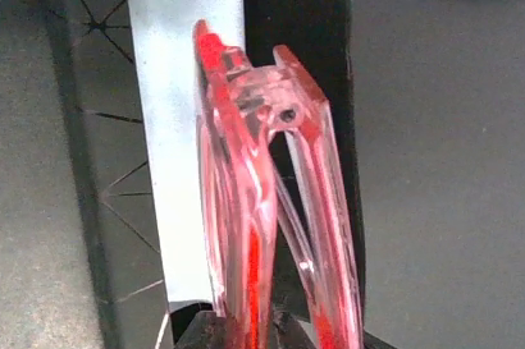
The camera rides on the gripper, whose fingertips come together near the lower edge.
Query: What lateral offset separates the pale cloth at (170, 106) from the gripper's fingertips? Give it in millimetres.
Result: Left 29 mm
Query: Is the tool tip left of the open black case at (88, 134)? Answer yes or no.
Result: No
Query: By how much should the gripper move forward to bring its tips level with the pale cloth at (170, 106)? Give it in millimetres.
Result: 107 mm
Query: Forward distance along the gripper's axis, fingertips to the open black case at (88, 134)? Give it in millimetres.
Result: 71 mm
